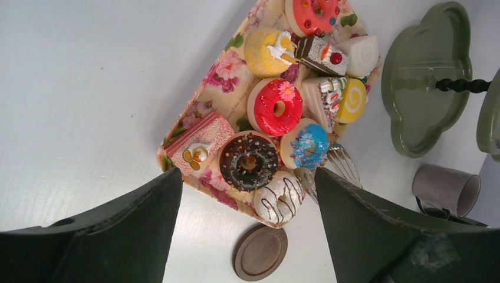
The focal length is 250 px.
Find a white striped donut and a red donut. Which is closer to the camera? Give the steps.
White striped donut: pixel (279, 197), depth: about 32.3 cm
Red donut: pixel (275, 107), depth: about 29.3 cm
Depths: 29.3 < 32.3
Closer: red donut
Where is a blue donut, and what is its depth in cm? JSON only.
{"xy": [304, 144], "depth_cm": 31.1}
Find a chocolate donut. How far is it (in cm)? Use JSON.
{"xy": [247, 162], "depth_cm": 28.1}
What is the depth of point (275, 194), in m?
0.313
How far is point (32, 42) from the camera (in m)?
0.195
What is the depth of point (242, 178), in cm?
27.9
